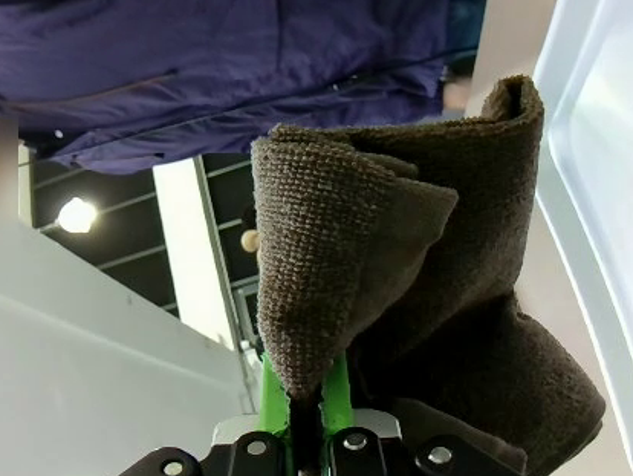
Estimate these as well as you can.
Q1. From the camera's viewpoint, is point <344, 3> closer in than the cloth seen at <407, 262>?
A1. No.

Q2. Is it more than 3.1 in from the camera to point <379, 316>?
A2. Yes.

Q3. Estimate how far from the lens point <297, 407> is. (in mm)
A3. Around 119 mm.

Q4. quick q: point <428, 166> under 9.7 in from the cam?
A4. Yes.

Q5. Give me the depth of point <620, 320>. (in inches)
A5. Around 17.4 in.

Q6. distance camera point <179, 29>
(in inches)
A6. Around 24.6 in.

